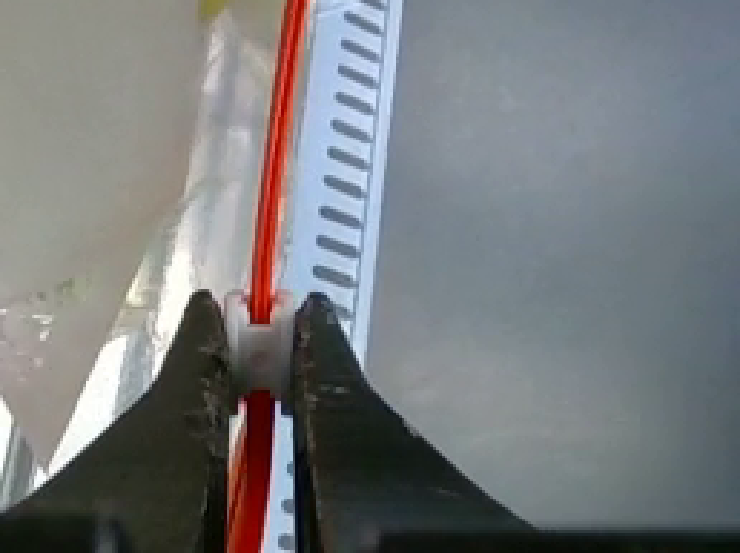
[request] Nearer to camera: the spot at (678, 190), or the spot at (322, 242)?
[reply] the spot at (322, 242)
[request] please estimate depth for the spot at (446, 485)
[reply] 3.5 inches
[request] How far are the spot at (678, 190) and the spot at (322, 242) from each other?
[reply] 8.2 inches
[request] How far away from the viewer does the spot at (523, 285) sit?
[reply] 17.5 inches
[request] What's the distance from my viewpoint to the spot at (359, 32)?
[reply] 16.4 inches
